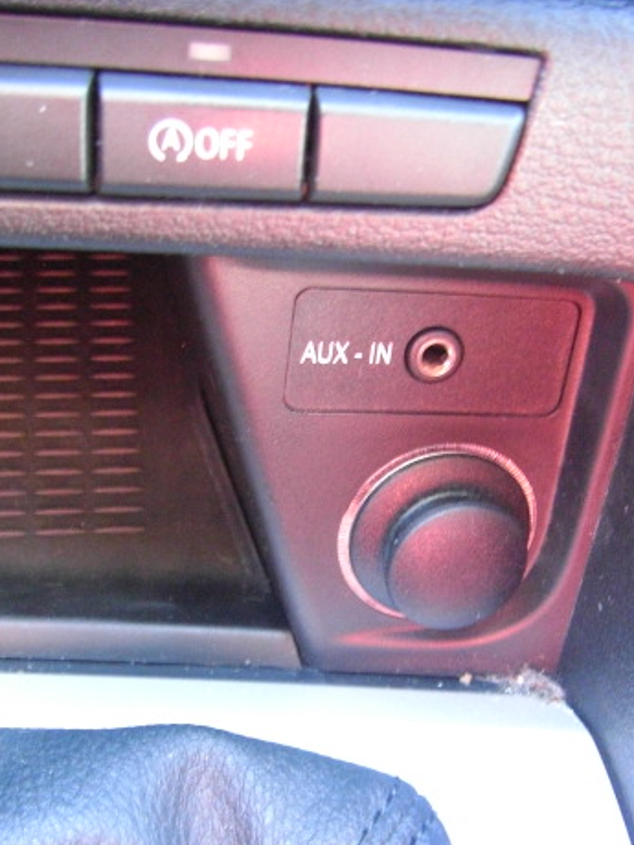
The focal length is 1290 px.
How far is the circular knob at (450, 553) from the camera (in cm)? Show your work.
Edges: (348, 541), (529, 541)
Actual size ≈ 2.5 cm
Size in the image = 529 - 348 = 181 px
Depth = focal length * actual size / size in the image = 1290 * 2.5 / 181 = 17.8 cm
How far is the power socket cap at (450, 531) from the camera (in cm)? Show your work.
Edges: (348, 544), (529, 544)
Actual size ≈ 2.5 cm
Size in the image = 529 - 348 = 181 px
Depth = focal length * actual size / size in the image = 1290 * 2.5 / 181 = 17.8 cm
